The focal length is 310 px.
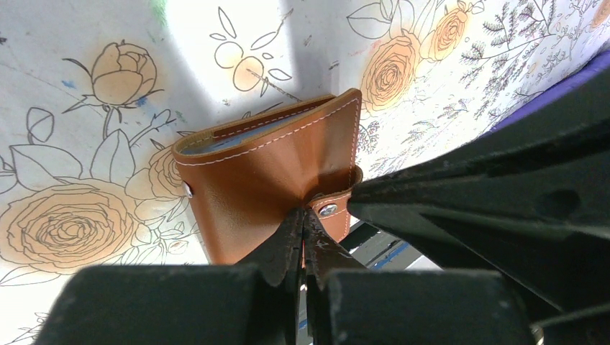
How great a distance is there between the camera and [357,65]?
0.137 meters

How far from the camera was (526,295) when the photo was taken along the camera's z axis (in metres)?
0.103

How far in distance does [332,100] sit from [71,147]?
0.293ft

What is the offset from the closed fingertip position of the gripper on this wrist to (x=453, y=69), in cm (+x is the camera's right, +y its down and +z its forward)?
(8.9, -8.2, 3.3)

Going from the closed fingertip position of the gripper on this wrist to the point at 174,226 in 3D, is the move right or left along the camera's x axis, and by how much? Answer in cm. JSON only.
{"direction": "left", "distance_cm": 5.3}

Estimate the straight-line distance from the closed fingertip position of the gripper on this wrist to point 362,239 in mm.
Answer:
116

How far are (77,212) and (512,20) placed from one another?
0.247m

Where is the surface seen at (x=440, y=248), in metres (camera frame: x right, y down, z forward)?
(0.052, 0.028, 0.120)

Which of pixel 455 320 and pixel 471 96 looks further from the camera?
pixel 471 96

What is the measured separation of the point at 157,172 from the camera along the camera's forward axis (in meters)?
0.111

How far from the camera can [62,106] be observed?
0.273 feet

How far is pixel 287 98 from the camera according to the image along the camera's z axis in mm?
125

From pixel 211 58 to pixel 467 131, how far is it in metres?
0.217

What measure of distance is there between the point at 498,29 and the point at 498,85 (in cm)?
5.7

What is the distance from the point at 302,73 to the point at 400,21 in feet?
0.175

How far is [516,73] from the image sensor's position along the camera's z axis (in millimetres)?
236

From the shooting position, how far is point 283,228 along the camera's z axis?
0.113 m

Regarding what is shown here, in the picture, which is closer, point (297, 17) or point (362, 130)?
point (297, 17)

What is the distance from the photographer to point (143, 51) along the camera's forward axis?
87mm

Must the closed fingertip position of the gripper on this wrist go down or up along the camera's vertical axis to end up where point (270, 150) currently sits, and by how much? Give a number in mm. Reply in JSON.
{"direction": "up", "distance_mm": 28}

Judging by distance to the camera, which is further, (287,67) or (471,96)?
(471,96)

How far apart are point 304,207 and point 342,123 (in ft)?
0.137

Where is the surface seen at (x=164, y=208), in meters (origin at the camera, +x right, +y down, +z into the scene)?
(-0.056, 0.013, 0.121)

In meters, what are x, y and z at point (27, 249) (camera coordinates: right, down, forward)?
(-0.091, 0.024, 0.100)

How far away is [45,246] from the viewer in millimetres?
103

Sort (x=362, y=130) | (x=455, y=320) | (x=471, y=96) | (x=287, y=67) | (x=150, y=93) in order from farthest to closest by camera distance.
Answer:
(x=471, y=96) → (x=362, y=130) → (x=287, y=67) → (x=150, y=93) → (x=455, y=320)

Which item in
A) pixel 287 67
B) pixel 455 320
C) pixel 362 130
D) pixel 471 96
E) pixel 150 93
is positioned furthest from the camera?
pixel 471 96
